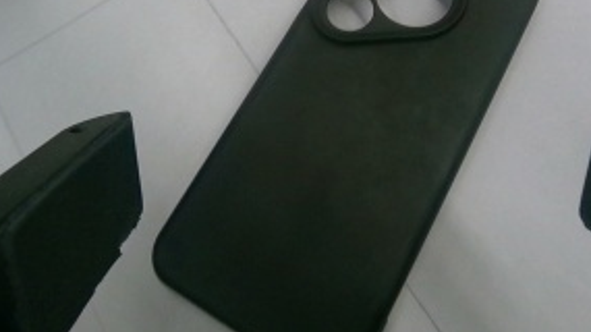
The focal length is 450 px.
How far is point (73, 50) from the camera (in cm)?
18.3
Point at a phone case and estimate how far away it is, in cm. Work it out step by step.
Pixel: (293, 233)
Edge pixels: (252, 89), (450, 184)
Span in pixels = √((450 - 252)² + (184 - 89)²) = 220 px
Real span ≈ 7.6 cm
Distance from the camera = focal length × real span / span in pixels = 450 × 7.6 / 220 = 15.5 cm
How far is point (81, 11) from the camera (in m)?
0.188
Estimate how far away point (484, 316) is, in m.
0.145
